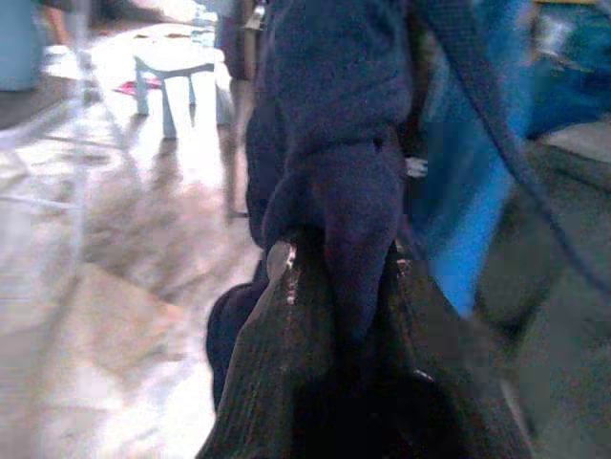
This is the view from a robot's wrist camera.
Say how much deeper the spot at pixel 58,434 sits than the dark navy garment @ 333,124.
(A) 95.6 centimeters
(B) 47.1 centimeters
(C) 136.1 centimeters
(D) 67.1 centimeters

D

Please tell me the depth of the spot at pixel 73,41 as seen from the camera.
(A) 92.3 centimeters
(B) 147.6 centimeters

A

How far does the spot at pixel 299,243 lie from the point of view of this shot?
(A) 12.2 centimeters
(B) 7.0 centimeters
(C) 2.3 centimeters
(D) 4.0 centimeters

B

